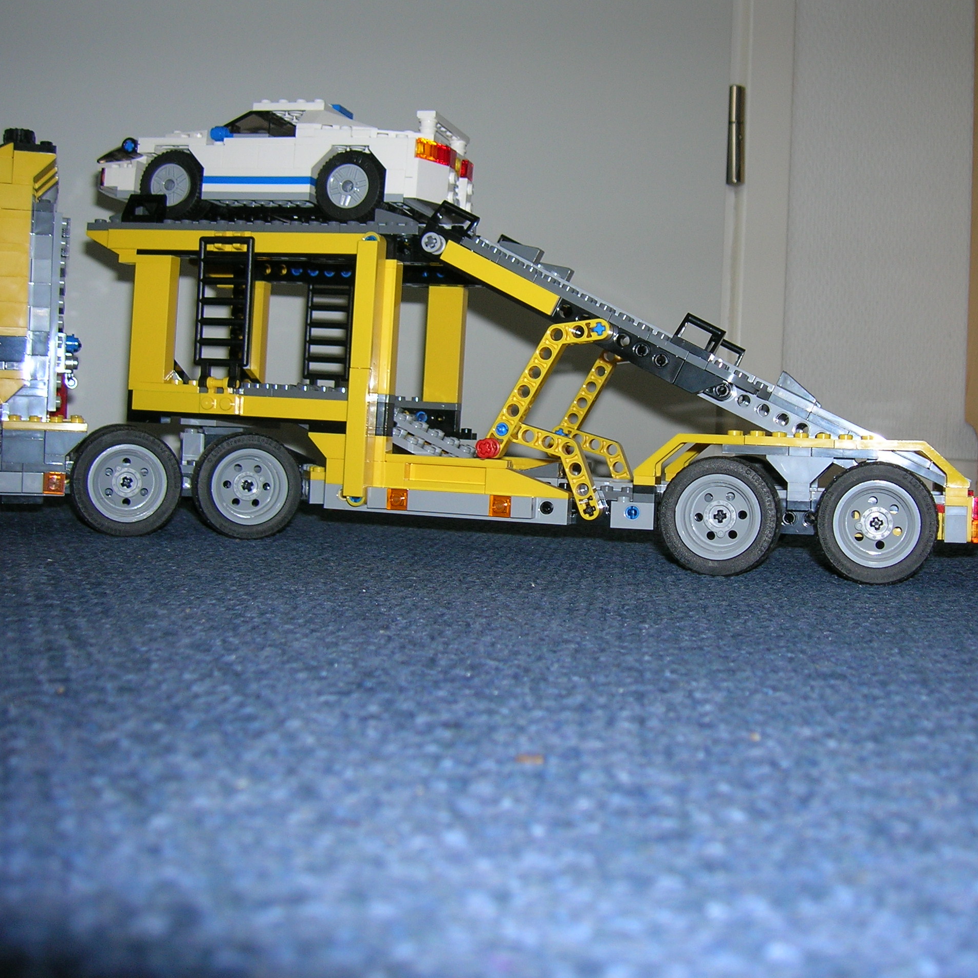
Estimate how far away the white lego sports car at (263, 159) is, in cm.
55.5
